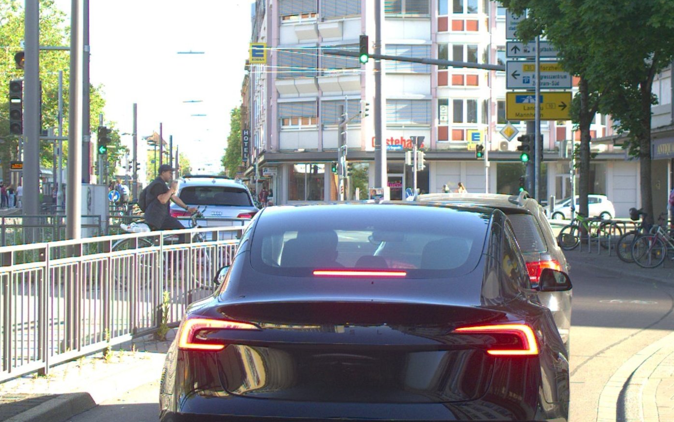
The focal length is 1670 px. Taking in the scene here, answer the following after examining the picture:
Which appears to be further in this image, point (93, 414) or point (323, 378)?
point (93, 414)

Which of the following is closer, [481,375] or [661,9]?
[481,375]

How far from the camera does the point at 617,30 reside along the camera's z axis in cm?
2882

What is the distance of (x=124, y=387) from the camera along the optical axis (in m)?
11.6

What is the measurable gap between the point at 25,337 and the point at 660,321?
9.87 meters

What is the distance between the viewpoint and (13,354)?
1080 cm

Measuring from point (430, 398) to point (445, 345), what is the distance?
0.23 m

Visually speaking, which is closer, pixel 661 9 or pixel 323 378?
pixel 323 378

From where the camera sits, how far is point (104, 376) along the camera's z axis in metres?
12.1

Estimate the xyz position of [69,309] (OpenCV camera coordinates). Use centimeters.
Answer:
(-192, 70, 1189)

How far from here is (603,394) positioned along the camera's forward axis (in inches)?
492

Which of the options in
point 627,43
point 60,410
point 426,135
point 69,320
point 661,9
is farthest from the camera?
point 426,135

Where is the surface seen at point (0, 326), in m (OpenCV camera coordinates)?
(-2.15, 0.73, 10.59)

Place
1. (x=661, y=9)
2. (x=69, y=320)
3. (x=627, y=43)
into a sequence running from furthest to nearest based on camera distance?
(x=627, y=43) → (x=661, y=9) → (x=69, y=320)

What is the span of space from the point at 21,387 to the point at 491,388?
5303 mm

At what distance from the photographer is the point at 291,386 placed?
6.83 metres

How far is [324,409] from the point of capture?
688 centimetres

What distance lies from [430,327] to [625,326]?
11.8 meters

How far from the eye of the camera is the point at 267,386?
6970mm

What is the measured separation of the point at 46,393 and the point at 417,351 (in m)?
4.80

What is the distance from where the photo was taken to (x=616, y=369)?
1403cm

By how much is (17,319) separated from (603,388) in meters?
4.57

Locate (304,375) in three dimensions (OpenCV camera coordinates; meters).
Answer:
(-0.13, 0.67, 6.87)
